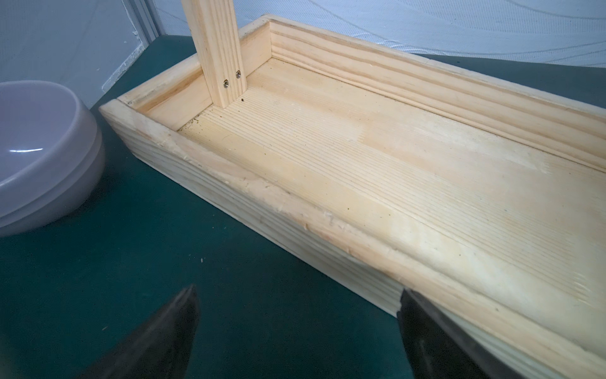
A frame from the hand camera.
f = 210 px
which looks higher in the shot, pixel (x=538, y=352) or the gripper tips the gripper tips
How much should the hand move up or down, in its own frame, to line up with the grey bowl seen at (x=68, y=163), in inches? 1.4 inches up
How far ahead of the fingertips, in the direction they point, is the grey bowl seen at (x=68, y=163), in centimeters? 6.7 centimeters
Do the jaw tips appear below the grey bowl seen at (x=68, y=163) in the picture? yes
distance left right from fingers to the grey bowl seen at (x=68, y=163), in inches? 6.0 inches to the left
